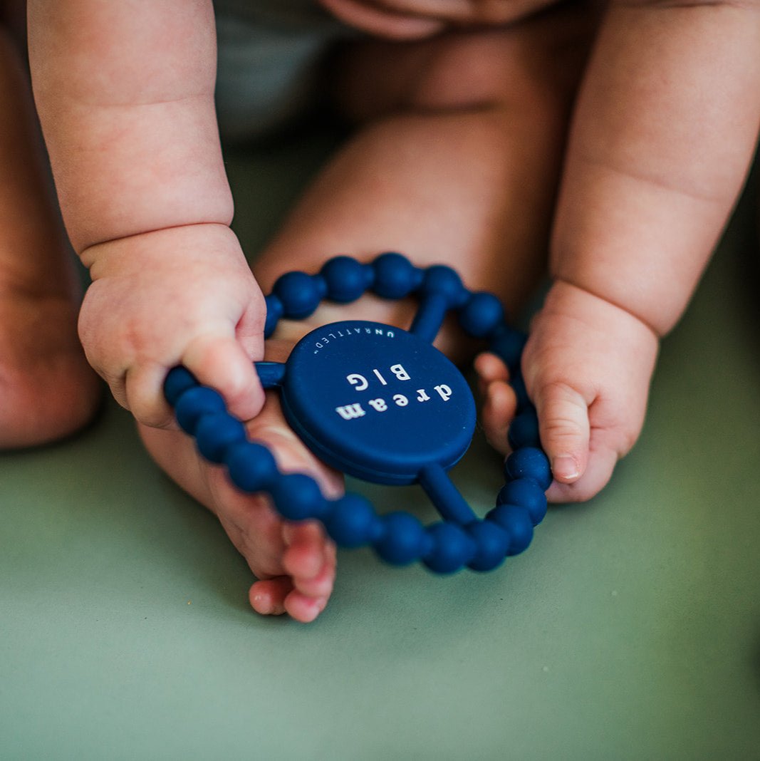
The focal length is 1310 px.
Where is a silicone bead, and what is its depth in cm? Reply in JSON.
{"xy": [298, 497], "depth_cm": 30.7}
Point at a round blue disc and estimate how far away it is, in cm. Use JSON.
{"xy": [377, 401], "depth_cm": 34.9}
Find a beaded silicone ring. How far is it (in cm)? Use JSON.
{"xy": [383, 417], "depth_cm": 34.4}
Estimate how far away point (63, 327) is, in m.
0.399
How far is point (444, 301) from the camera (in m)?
0.402
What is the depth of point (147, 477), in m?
0.376
